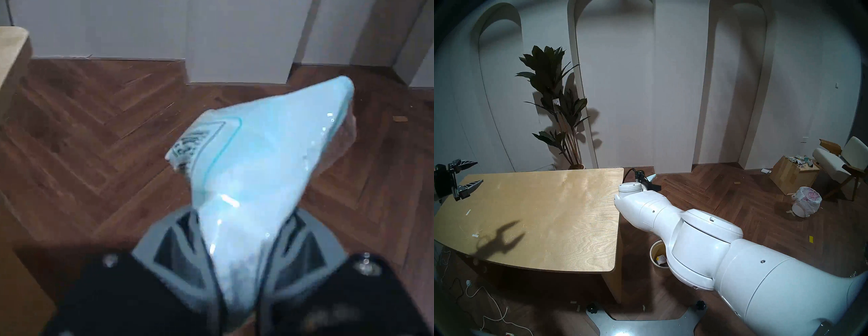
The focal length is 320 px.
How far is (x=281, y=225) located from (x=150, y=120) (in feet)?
4.04

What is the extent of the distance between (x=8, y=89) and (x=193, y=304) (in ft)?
0.74

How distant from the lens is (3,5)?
118.2 cm

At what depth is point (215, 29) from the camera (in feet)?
4.19

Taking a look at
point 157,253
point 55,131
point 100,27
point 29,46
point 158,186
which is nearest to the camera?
point 157,253

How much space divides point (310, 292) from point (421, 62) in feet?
6.51

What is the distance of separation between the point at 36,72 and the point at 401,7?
1.88 meters

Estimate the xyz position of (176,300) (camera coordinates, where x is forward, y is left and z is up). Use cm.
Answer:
(7.2, 0.9, -2.9)

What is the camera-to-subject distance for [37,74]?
4.483ft

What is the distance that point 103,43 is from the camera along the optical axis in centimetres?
145.1

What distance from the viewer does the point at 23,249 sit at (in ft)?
2.91

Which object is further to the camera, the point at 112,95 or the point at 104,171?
the point at 112,95

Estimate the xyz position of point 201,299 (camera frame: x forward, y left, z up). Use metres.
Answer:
(0.075, 0.004, -0.030)

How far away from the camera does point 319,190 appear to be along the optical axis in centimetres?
114.6

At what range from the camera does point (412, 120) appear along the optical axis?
1.50 metres

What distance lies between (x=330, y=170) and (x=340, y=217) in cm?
20.7

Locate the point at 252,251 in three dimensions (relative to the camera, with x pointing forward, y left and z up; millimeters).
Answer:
(88, -9, -22)

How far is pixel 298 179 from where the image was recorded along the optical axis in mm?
91

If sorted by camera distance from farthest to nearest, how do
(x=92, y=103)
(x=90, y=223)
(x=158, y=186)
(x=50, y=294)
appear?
(x=92, y=103), (x=158, y=186), (x=90, y=223), (x=50, y=294)

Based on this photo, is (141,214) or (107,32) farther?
(107,32)

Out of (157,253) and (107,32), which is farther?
(107,32)

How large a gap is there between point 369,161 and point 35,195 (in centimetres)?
121.7

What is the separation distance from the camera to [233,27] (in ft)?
4.20
